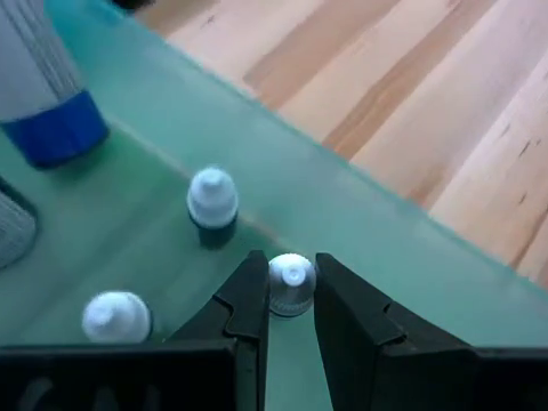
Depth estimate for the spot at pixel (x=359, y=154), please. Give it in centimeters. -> about 18.2 cm
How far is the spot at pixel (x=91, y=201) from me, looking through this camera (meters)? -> about 0.156 m
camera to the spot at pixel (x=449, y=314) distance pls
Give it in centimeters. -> about 15.8 cm
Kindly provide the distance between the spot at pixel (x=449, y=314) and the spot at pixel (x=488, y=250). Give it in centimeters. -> about 3.8 cm
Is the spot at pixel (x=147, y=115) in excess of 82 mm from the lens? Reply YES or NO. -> YES
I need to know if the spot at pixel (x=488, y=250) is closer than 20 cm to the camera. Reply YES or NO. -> YES
